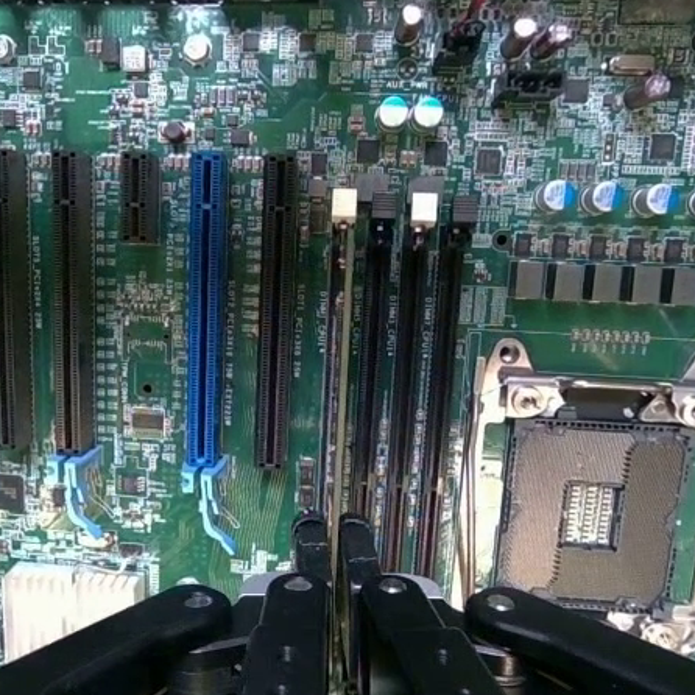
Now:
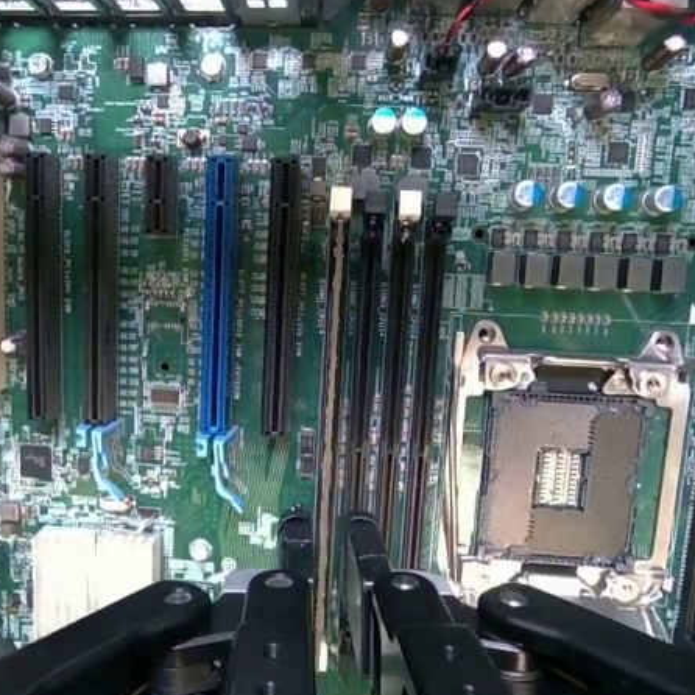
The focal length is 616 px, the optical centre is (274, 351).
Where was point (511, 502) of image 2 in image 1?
[535, 540]
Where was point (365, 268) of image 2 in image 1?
[371, 280]
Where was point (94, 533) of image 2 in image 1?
[71, 571]
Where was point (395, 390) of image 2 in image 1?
[404, 416]
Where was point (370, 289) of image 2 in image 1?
[377, 302]
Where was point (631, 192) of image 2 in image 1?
[678, 192]
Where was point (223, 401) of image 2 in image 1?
[212, 427]
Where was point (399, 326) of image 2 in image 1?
[410, 344]
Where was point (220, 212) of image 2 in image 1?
[207, 216]
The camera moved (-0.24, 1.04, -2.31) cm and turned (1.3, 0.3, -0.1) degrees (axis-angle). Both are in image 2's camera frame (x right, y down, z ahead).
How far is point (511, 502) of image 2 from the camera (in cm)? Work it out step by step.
In image 1: (535, 540)
Lens distortion: small
Corrected for the turn = (535, 540) rotated by (-1.3, -0.3, 0.1) degrees = (533, 555)
Disparity in y = 555 − 502 = 53 px
Pixels from centre = 555 − 351 = 204 px
Depth = (focal length × move down − pixels from centre × move ahead) ÷ disparity = (616 × 1.04 − 204 × (-2.31)) ÷ 53 = (640.64 − (-471.24)) ÷ 53 = 1111.88 ÷ 53 = 21.0 cm
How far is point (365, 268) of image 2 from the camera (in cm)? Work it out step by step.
In image 1: (371, 280)
Lens distortion: small
Corrected for the turn = (371, 280) rotated by (-1.3, -0.3, 0.1) degrees = (368, 294)
Disparity in y = 294 − 268 = 26 px
Pixels from centre = 294 − 351 = -57 px
Depth = (focal length × move down − pixels from centre × move ahead) ÷ disparity = (616 × 1.04 − (-57) × (-2.31)) ÷ 26 = (640.64 − 131.67) ÷ 26 = 508.97 ÷ 26 = 19.6 cm
